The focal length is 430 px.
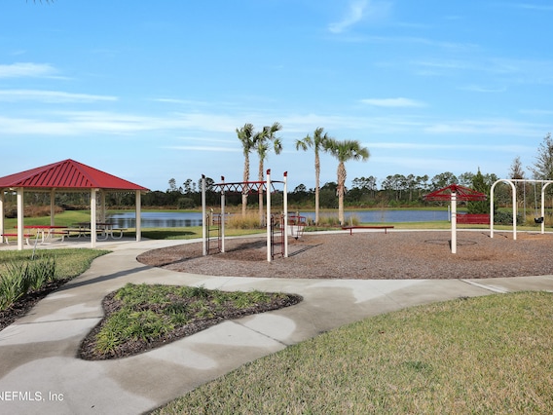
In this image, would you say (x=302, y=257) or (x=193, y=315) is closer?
(x=193, y=315)

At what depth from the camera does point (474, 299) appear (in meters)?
6.64

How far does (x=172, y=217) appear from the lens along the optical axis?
51.6 m

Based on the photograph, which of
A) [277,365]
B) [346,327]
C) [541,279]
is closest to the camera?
[277,365]

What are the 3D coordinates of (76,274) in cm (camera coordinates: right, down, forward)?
(-442, 147, 932)

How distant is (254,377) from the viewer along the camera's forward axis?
3770mm

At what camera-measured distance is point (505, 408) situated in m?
3.23

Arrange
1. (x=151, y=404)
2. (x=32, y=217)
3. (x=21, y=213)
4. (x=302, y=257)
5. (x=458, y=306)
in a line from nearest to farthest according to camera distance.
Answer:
(x=151, y=404) → (x=458, y=306) → (x=302, y=257) → (x=21, y=213) → (x=32, y=217)

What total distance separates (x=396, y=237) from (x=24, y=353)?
16221 mm

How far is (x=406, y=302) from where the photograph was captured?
670 cm

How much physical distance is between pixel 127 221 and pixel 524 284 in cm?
4127

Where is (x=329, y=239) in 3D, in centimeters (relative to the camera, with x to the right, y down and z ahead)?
(225, 135, 1814)

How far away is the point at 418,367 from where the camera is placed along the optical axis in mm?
3937

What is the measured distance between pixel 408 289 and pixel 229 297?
10.6 feet

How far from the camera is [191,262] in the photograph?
11.5 meters

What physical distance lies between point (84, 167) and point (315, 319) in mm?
15764

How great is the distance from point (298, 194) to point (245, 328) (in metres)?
63.7

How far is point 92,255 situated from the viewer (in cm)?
1248

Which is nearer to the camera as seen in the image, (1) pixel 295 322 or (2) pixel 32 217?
(1) pixel 295 322

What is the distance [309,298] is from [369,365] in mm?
2998

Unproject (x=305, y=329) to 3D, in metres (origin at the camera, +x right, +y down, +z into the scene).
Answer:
(0.35, 1.51, 5.26)

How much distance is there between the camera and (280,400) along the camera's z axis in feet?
10.9

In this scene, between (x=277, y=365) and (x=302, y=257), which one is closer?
(x=277, y=365)
